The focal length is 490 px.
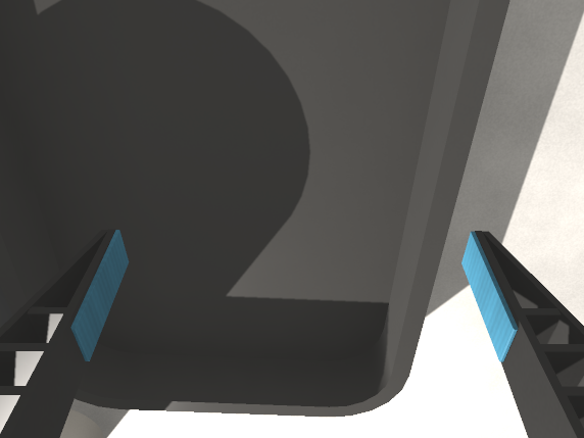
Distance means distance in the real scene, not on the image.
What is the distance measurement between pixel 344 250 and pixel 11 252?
0.366 feet

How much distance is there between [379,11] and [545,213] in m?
0.095

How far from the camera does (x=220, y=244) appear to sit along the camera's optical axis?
0.595 feet

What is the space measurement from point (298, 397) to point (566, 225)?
123 millimetres

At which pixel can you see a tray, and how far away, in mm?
(223, 151), 160 mm

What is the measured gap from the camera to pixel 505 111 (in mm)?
152

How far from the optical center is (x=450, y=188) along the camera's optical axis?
138 mm

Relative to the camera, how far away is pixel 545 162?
0.162 metres

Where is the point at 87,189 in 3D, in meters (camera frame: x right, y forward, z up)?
(-0.070, 0.169, 0.010)

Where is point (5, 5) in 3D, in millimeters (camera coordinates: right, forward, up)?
(-78, 136, 58)

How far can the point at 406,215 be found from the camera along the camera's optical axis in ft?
0.564

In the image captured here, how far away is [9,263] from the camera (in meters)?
0.159

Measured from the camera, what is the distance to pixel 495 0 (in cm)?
11.0

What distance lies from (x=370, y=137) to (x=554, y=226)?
0.079 meters

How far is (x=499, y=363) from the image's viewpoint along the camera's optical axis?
22.0cm

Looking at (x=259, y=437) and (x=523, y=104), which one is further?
(x=259, y=437)
